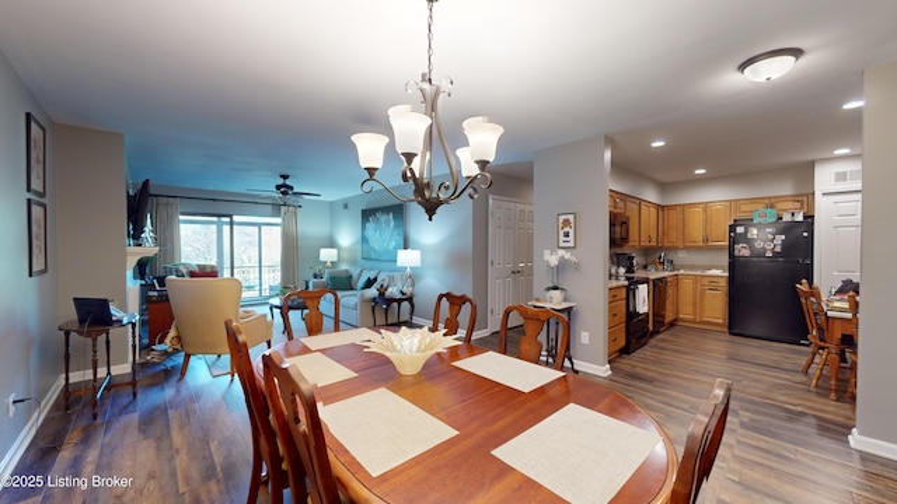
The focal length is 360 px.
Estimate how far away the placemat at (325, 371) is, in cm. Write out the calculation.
Edges: (285, 359), (357, 375)
Physical span ≈ 35.4 cm
Span in pixels = √((357 − 285)² + (375 − 359)²) = 74 px
Distance from the camera = focal length × physical span ÷ span in pixels = 360 × 35.4 ÷ 74 = 172.2 cm
